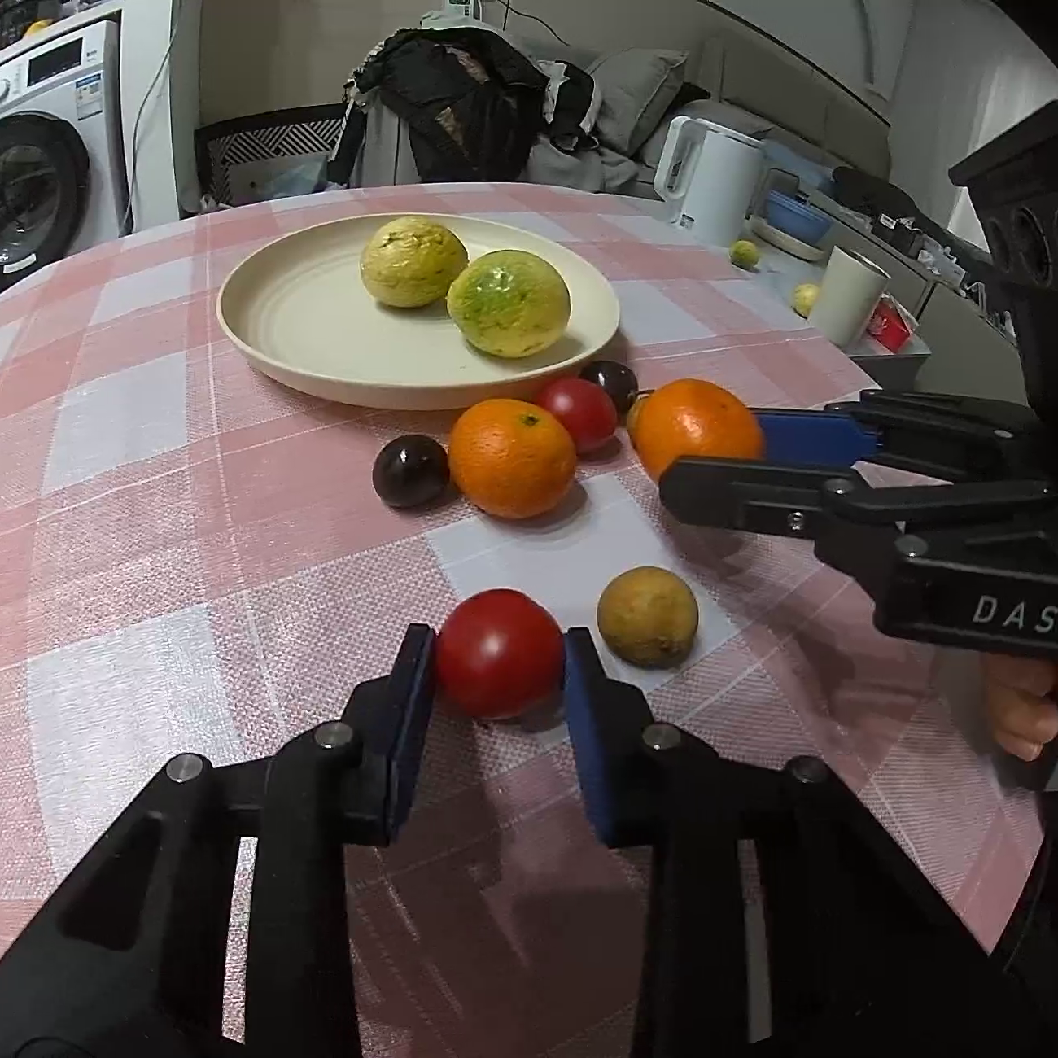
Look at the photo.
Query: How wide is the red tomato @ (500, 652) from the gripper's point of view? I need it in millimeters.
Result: 30 millimeters
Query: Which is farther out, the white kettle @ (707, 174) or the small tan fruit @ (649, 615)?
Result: the white kettle
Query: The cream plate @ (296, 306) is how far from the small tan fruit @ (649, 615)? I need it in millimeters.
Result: 227 millimeters
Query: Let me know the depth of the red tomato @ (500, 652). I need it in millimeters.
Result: 110 millimeters
